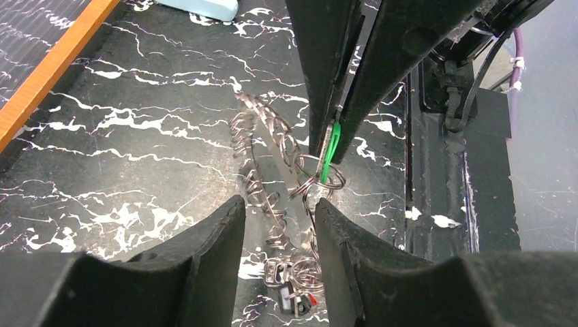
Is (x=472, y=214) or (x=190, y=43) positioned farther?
(x=190, y=43)

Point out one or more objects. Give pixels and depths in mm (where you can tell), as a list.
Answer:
- dark-and-white keys (296, 300): 257 mm
- pale clip (200, 7)
- keyring (269, 153)

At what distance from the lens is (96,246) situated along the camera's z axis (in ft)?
0.863

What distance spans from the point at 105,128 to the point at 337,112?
0.277m

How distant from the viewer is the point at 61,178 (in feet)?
0.914

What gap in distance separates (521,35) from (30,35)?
62.9 cm

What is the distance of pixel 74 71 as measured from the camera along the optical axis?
317 mm

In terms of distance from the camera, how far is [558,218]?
325mm

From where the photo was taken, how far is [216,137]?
310 millimetres

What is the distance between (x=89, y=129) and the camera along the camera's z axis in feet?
0.976

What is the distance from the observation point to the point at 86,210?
27.2cm

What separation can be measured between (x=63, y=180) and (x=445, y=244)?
0.385 metres

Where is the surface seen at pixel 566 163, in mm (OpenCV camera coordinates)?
(341, -4, 351)

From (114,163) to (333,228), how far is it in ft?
0.873

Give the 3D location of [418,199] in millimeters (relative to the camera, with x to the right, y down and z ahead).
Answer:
(145, 35, 316)

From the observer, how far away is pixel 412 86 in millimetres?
362

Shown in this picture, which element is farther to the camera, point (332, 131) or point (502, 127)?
point (502, 127)

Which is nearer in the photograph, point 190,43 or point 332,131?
point 332,131
